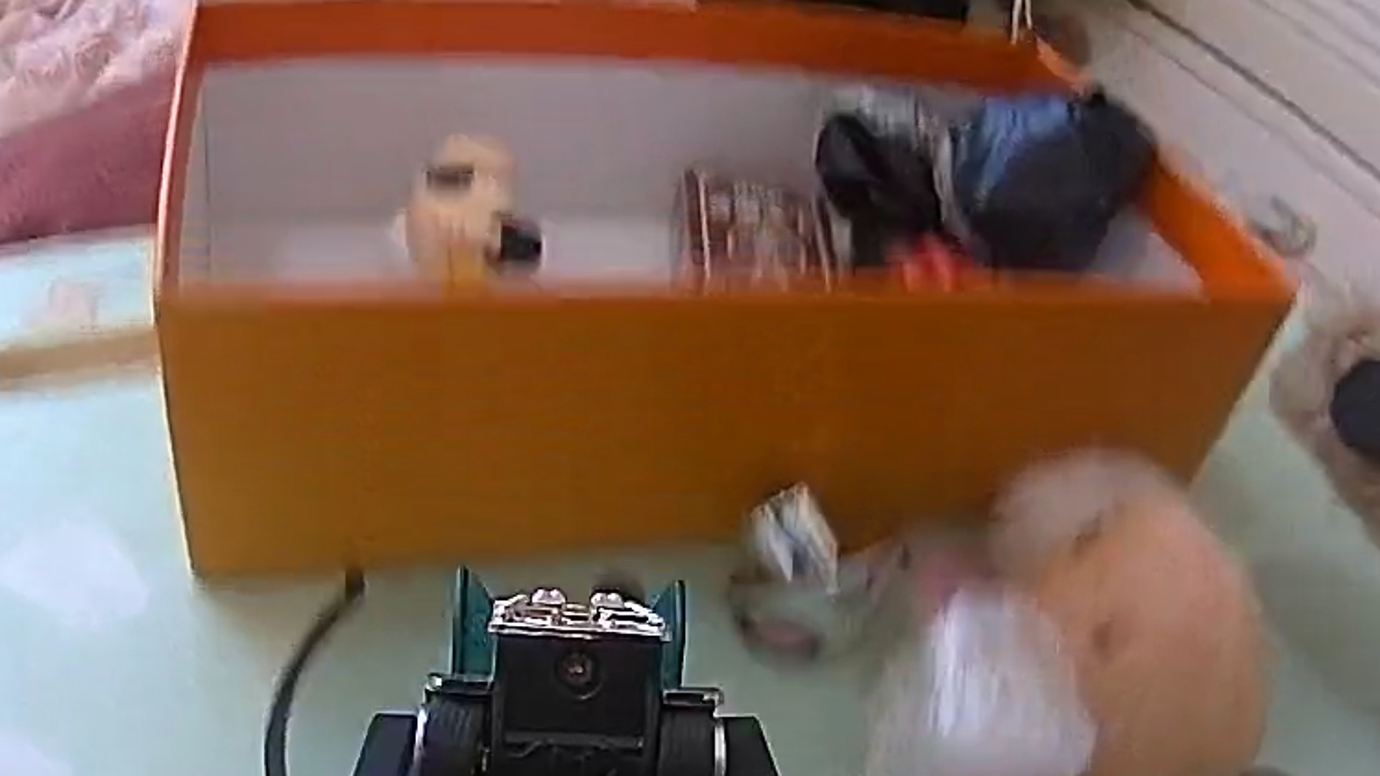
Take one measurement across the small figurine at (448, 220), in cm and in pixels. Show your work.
Real size: about 2.8 cm
Edges: (403, 238), (513, 195)
Size in the image = sqrt((513 - 403)^2 + (238 - 195)^2) = 118 px
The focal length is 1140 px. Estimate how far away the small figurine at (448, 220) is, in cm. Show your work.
Distance = focal length * real size / size in the image = 1140 * 2.8 / 118 = 27.1 cm
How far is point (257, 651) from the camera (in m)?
0.20
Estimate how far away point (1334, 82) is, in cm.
80.9
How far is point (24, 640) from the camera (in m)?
0.20
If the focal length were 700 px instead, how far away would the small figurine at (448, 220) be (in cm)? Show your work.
Distance = focal length * real size / size in the image = 700 * 2.8 / 118 = 16.6 cm
